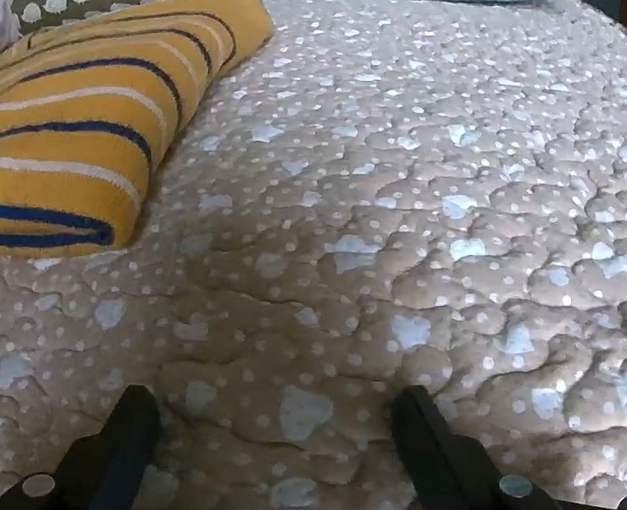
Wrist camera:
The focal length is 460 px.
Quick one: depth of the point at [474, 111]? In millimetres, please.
roughly 228 millimetres

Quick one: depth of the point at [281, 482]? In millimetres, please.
roughly 97 millimetres

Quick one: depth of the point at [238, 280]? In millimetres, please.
roughly 145 millimetres

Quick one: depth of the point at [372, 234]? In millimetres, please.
roughly 159 millimetres

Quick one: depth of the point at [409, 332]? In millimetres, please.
roughly 127 millimetres

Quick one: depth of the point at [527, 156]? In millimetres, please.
roughly 193 millimetres

